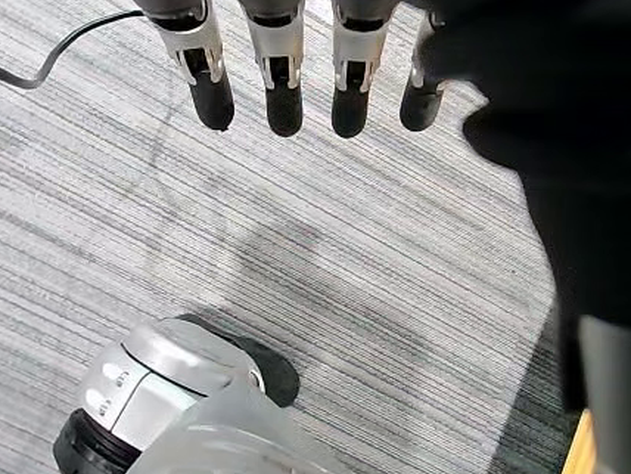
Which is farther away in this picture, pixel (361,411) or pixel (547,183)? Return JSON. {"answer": "pixel (361,411)"}
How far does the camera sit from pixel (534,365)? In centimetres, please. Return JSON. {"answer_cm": 66.5}
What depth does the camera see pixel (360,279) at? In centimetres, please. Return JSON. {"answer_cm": 61.9}
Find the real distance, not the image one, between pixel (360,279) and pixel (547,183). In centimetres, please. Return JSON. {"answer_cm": 56.4}
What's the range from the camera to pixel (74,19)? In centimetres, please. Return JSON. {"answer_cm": 56.3}
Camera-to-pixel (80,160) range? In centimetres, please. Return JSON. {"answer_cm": 55.0}
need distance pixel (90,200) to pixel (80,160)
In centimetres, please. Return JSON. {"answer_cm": 5.3}
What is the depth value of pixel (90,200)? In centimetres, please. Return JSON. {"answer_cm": 54.8}
